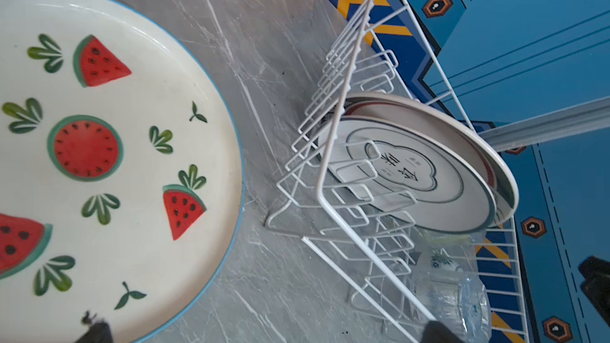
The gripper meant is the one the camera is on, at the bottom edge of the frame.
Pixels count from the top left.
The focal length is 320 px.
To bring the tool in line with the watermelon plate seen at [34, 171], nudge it left.
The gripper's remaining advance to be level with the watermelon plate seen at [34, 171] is 3.7in.
